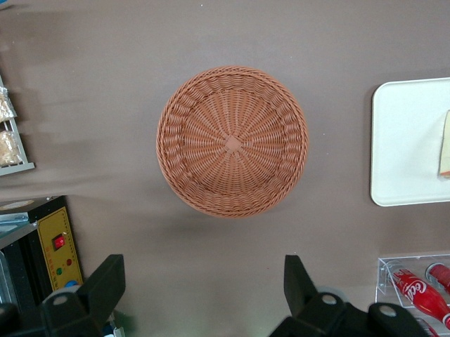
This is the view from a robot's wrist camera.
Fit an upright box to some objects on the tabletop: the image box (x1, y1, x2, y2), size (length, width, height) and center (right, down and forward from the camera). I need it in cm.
1. round wicker basket: [157, 66, 308, 218], [28.2, 28.2, 5.7], [1.5, -5.0, 55.3] cm

